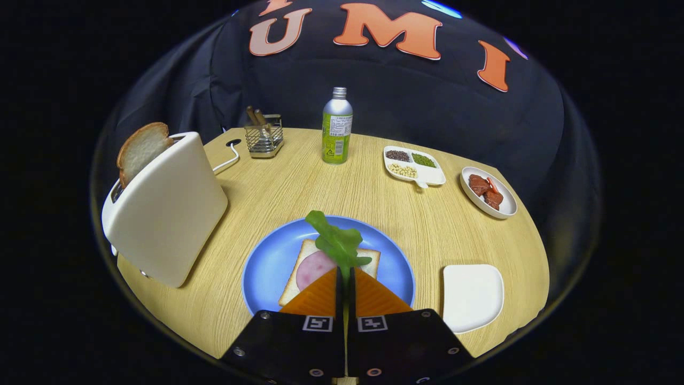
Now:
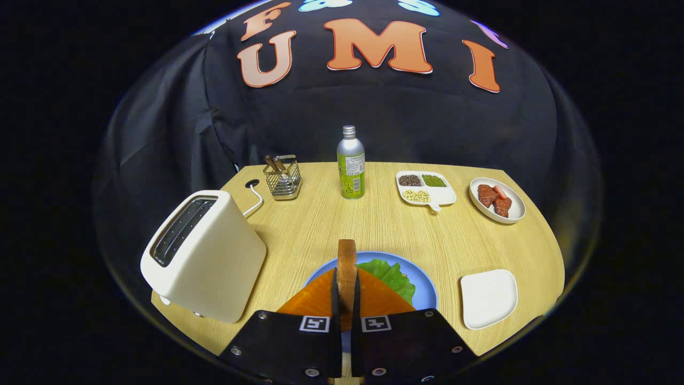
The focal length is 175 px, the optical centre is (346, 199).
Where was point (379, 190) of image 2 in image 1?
[363, 159]
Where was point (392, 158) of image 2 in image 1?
[383, 135]
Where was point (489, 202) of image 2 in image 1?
[480, 192]
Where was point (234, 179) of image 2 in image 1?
[217, 139]
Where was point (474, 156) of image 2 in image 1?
[469, 148]
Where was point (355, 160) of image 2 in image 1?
[341, 120]
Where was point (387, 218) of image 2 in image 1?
[367, 189]
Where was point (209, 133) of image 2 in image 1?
[204, 97]
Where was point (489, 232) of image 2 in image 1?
[478, 222]
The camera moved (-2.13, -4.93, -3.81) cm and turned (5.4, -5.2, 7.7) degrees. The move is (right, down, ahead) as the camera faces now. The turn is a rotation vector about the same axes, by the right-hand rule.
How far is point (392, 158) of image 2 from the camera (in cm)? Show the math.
Match in image 1: (383, 135)
Lens distortion: too large to triangulate
Depth by eye ≈ 67.0 cm
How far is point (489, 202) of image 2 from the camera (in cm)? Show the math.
Match in image 1: (480, 192)
Lens distortion: too large to triangulate
Depth by eye ≈ 36.2 cm
